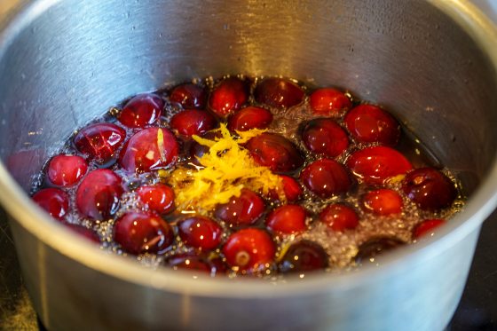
Q1. If you measured the cranberry seen at (378, 164) with a tape, what would you get along its longest side?
A1. 1.9 cm

Q2. What's the range from the camera to the cranberry seen at (378, 164)?
A2. 32.6 cm

Q3. gripper aperture needed for the cranberry seen at (378, 164)?
A3. 1.1 cm

